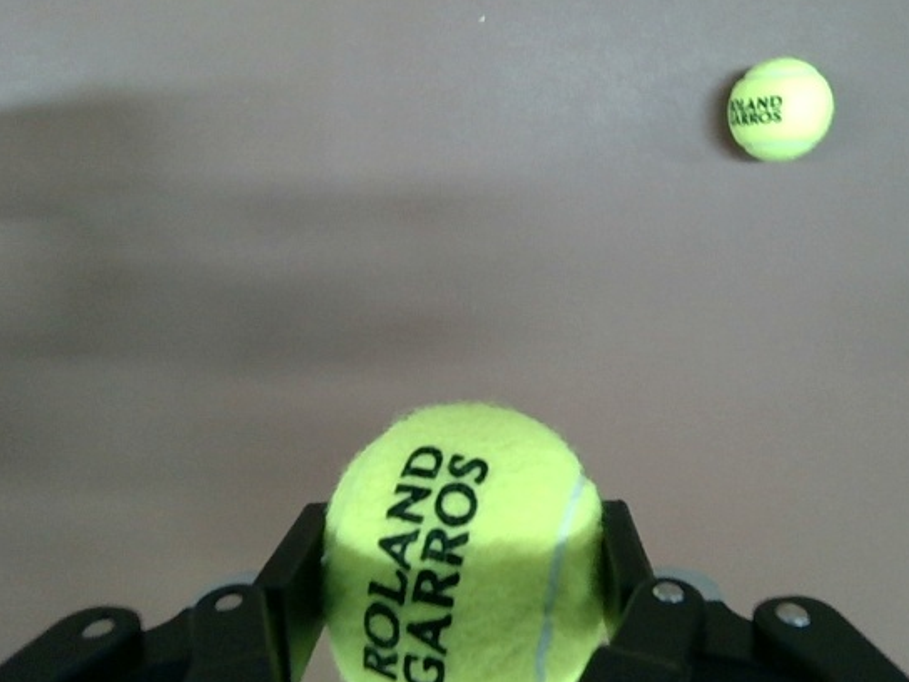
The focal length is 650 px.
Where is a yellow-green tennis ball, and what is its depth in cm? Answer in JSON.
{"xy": [781, 106], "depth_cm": 42.2}
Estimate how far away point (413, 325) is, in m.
0.52
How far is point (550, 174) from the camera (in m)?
0.49
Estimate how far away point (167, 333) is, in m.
0.52
